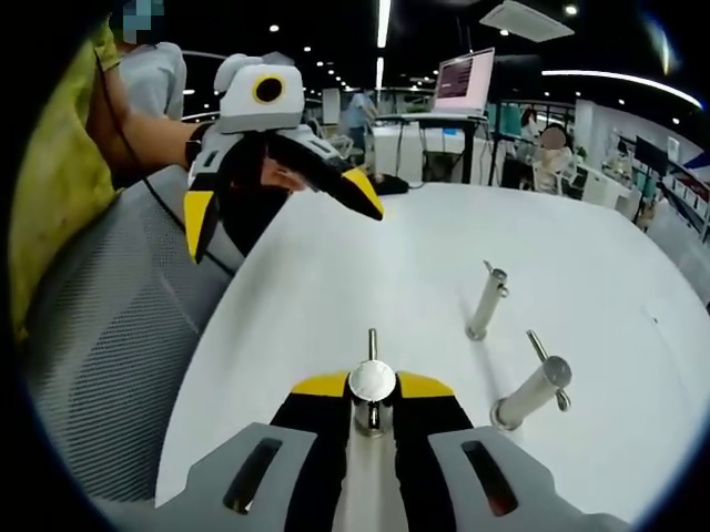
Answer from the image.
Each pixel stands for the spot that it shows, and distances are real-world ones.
The vector from the spot at pixel (460, 229) to the spot at pixel (317, 194) has a length of 29.1 centimeters.
The distance between the lens and the spot at pixel (470, 290) is 21.7 centimeters.
Between the spot at pixel (518, 428) and the spot at pixel (460, 229), the object deeper in the scene is the spot at pixel (460, 229).
Relative to the camera, the spot at pixel (317, 194) sits at a depth of 45.8 centimeters.
The 3D distance between the spot at pixel (470, 290) and the spot at pixel (404, 323) comes to 8.1 centimeters.
